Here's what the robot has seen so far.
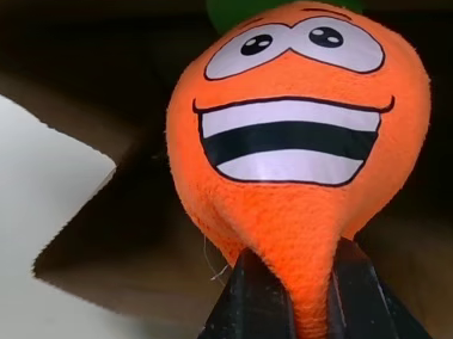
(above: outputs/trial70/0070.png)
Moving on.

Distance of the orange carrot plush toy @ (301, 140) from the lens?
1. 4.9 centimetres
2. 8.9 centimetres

2. 8.9 centimetres

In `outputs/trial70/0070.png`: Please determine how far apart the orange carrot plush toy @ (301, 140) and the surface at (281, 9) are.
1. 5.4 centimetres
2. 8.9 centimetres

1. 5.4 centimetres

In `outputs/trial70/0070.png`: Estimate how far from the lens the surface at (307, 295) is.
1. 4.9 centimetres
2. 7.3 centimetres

2. 7.3 centimetres

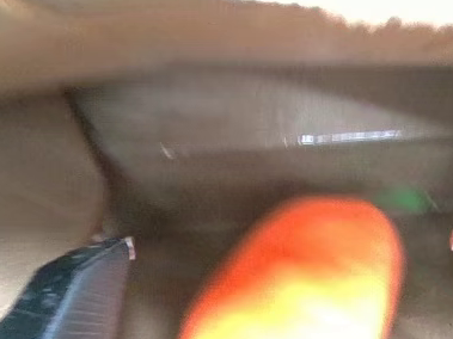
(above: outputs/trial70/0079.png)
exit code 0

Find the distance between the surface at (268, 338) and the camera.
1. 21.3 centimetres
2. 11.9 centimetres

2. 11.9 centimetres

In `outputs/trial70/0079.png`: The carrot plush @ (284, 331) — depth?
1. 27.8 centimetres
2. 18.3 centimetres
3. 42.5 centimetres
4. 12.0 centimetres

4. 12.0 centimetres

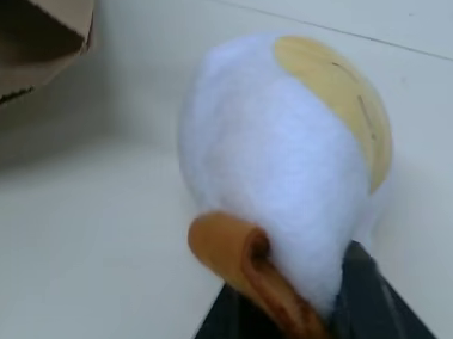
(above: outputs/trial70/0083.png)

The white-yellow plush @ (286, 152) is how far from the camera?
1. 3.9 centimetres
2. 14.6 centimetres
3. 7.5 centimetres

3. 7.5 centimetres

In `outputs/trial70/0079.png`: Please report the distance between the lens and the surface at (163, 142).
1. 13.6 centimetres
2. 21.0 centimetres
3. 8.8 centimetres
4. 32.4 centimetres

2. 21.0 centimetres

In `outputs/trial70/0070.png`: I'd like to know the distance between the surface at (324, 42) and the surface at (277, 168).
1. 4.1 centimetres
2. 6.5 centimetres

1. 4.1 centimetres

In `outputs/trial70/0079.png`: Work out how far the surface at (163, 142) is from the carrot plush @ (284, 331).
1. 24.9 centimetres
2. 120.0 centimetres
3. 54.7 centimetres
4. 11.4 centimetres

4. 11.4 centimetres

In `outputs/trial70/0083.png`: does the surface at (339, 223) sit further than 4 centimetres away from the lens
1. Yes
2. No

1. Yes

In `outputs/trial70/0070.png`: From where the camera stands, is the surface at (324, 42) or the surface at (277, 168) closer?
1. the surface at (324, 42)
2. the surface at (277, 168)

2. the surface at (277, 168)

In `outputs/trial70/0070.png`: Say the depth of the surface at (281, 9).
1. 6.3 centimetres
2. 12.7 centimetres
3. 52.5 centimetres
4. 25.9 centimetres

2. 12.7 centimetres

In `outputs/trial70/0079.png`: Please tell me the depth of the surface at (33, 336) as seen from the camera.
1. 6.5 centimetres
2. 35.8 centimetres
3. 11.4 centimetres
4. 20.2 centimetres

1. 6.5 centimetres

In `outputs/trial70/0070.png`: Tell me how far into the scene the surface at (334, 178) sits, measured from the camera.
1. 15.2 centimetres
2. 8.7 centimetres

2. 8.7 centimetres

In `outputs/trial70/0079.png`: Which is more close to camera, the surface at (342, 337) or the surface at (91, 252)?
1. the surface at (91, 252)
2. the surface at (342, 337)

1. the surface at (91, 252)

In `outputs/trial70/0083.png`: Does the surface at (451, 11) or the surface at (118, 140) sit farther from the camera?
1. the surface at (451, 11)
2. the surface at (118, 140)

1. the surface at (451, 11)

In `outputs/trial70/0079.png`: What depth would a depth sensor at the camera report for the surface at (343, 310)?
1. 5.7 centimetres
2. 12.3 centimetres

2. 12.3 centimetres

